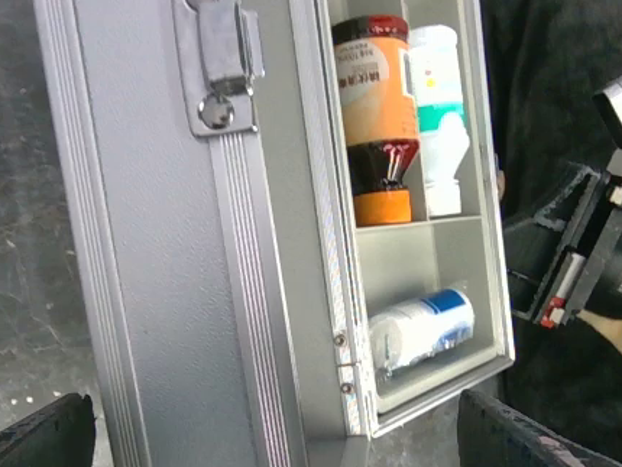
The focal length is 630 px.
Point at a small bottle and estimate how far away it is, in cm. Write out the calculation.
Pixel: (434, 39)
Edges: (431, 26), (452, 215)
Size in the image = √((452 - 431)² + (215 - 26)²) = 190 px
True size ≈ 10.1 cm
Distance from the camera = focal length × true size / size in the image = 630 × 10.1 / 190 = 33.5 cm
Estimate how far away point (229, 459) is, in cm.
12.5
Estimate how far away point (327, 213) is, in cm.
26.6
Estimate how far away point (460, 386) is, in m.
0.343
